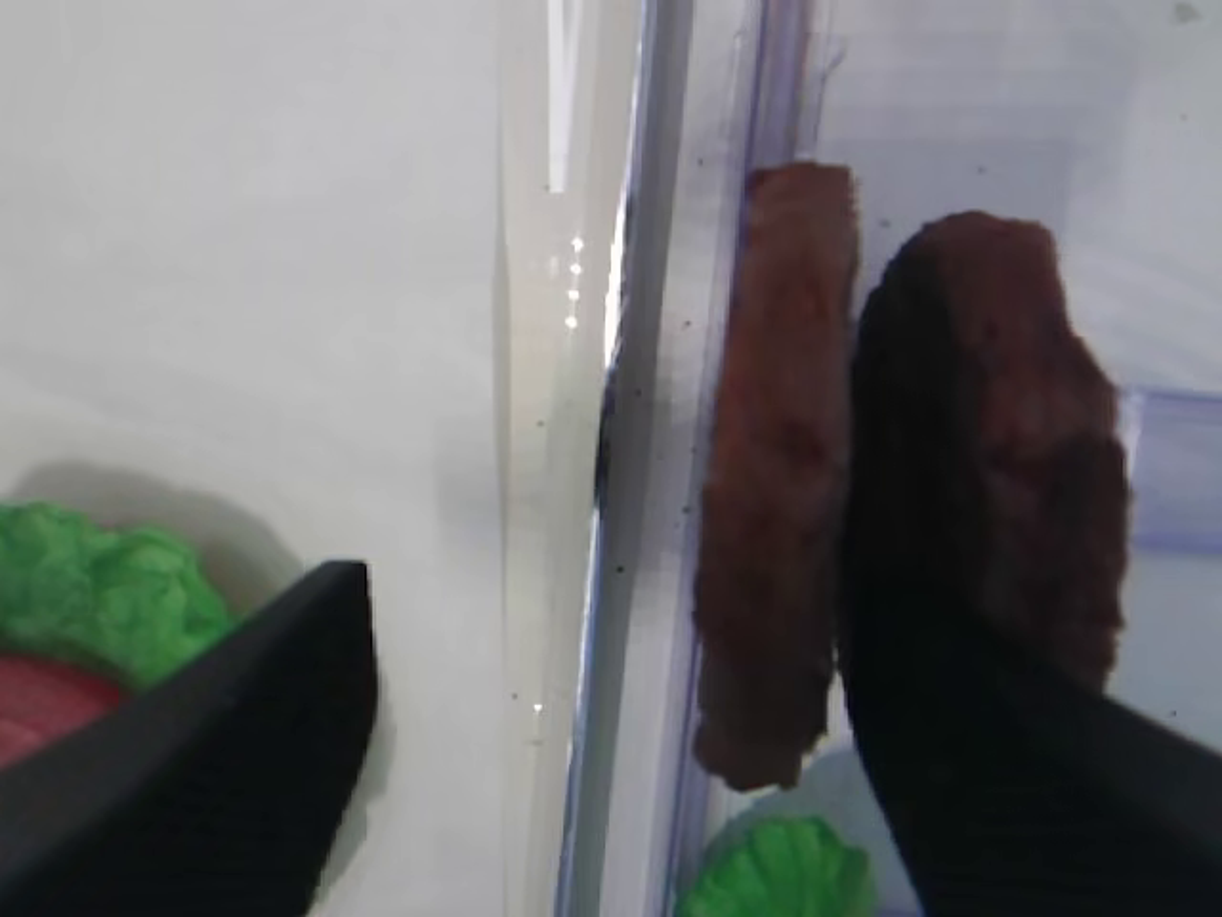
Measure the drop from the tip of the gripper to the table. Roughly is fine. 8 cm
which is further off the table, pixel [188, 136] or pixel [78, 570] pixel [78, 570]
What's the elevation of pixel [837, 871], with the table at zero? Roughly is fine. 3 cm
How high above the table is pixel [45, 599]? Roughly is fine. 2 cm
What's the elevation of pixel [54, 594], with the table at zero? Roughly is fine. 2 cm
